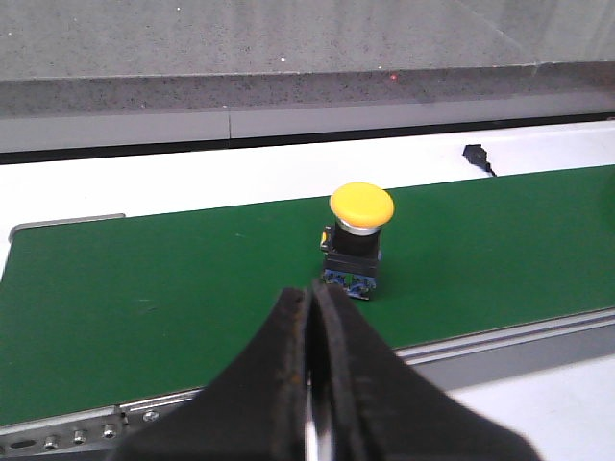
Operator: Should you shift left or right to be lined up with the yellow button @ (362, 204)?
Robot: It's right for the yellow button @ (362, 204).
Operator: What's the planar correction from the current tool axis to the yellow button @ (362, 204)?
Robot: It's 0.036 metres right and 0.025 metres down in the gripper's frame.
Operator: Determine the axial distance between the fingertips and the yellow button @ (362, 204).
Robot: 0.173 metres ahead.
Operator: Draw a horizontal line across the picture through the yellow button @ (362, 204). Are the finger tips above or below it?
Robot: The finger tips appear below the yellow button @ (362, 204) in the picture.
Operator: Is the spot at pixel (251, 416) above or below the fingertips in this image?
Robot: The spot at pixel (251, 416) appears below the fingertips in the image.
